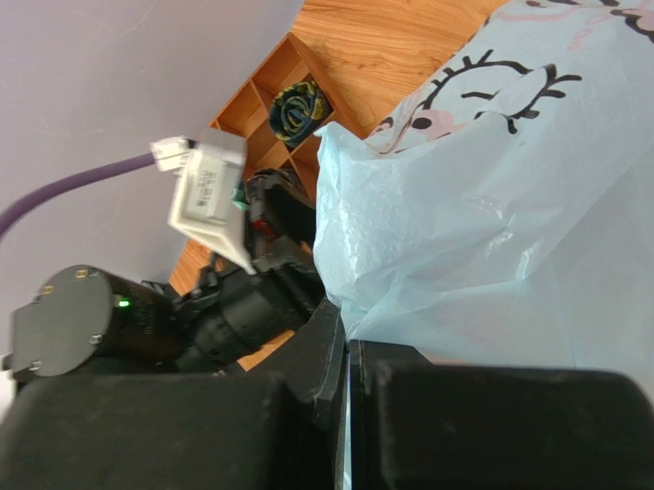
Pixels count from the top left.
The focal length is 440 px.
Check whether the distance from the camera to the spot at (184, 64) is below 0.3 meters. No.
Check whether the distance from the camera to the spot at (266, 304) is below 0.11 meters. No.
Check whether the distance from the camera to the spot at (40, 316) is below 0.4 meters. Yes.
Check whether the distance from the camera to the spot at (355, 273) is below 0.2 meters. Yes.
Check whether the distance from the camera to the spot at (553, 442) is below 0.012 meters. No.
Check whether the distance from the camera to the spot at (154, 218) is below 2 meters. Yes.
